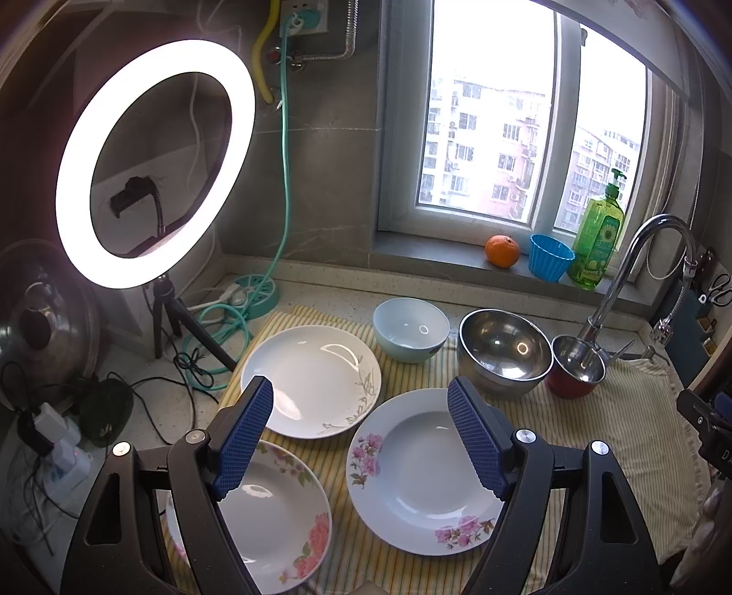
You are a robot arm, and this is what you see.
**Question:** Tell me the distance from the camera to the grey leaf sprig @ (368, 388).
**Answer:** 0.346 m

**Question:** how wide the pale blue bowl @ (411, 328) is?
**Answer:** 0.107 m

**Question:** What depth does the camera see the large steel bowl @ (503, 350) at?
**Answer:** 0.377 m

